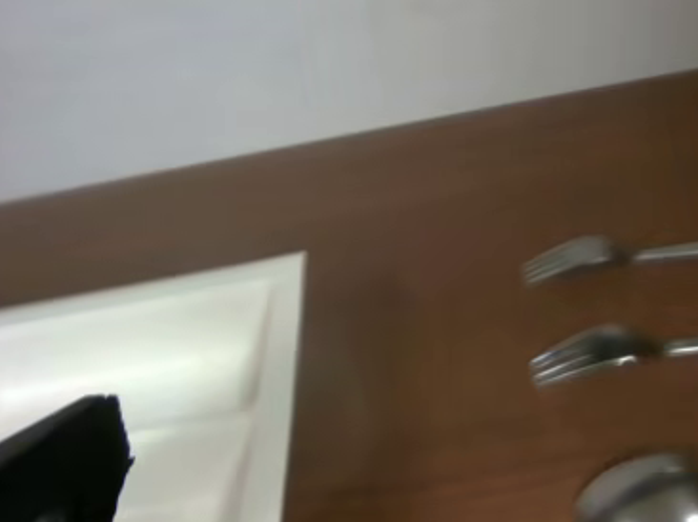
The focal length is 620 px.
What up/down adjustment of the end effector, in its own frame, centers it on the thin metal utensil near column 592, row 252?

Down: 13.4 cm.

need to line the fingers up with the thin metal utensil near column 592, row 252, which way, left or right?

Right.

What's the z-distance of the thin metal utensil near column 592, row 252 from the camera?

42.2 cm.

